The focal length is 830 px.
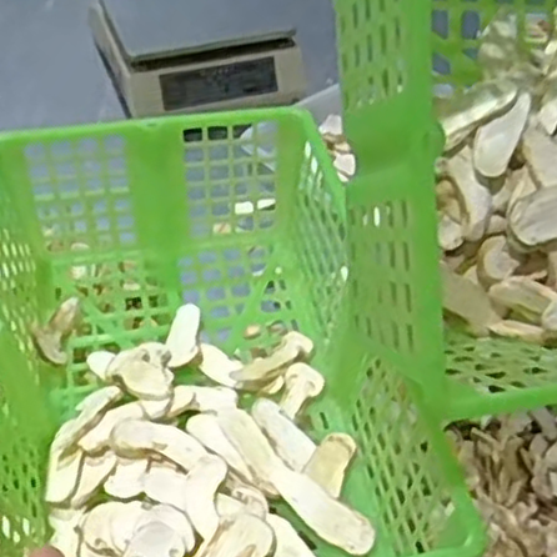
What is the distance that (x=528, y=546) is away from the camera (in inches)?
21.39

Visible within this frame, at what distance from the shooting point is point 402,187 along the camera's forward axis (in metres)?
0.333

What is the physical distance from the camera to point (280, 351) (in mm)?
541

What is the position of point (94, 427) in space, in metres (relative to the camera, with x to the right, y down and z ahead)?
(-0.106, 0.086, 0.475)

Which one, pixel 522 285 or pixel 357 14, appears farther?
pixel 522 285

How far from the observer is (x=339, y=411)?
1.653 ft

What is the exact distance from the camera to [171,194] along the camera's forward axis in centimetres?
58.6

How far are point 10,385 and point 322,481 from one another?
0.589ft

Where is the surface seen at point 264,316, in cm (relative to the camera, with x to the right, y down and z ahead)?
(-1.0, 2.6, 57.2)

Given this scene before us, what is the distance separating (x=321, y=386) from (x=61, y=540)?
18.1 centimetres

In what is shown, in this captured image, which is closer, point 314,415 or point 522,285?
point 522,285

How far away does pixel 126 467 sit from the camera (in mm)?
462

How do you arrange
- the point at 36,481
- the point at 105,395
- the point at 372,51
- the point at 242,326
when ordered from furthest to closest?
1. the point at 242,326
2. the point at 105,395
3. the point at 36,481
4. the point at 372,51

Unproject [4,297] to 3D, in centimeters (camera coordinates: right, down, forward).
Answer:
(-17.3, 1.3, 52.7)

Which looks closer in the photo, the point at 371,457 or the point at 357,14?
the point at 357,14

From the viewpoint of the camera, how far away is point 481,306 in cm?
42.3

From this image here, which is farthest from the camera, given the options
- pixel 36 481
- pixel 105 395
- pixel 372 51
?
pixel 105 395

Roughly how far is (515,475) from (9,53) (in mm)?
766

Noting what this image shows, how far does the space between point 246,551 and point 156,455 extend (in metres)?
0.078

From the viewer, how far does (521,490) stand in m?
0.584

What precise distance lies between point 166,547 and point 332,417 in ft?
0.454

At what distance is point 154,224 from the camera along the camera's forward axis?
1.962 feet

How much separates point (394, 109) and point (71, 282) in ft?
1.102
